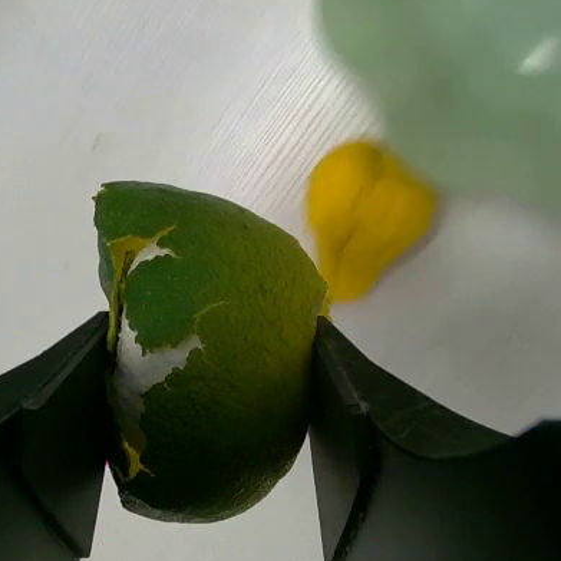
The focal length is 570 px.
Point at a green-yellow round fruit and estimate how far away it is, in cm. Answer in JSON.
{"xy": [207, 373], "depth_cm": 10.5}
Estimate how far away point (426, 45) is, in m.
0.269
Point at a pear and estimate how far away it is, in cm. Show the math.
Pixel: (362, 215)
Opposite edges: (309, 181), (391, 263)
Apparent size = sqrt((391 - 309)**2 + (263 - 181)**2) = 116 px
Real size ~ 5.9 cm
Depth = focal length * real size / apparent size = 570 * 5.9 / 116 = 29.0 cm
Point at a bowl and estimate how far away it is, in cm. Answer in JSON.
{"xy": [530, 58], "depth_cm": 27.5}
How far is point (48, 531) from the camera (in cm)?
9.3
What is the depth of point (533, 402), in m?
0.303
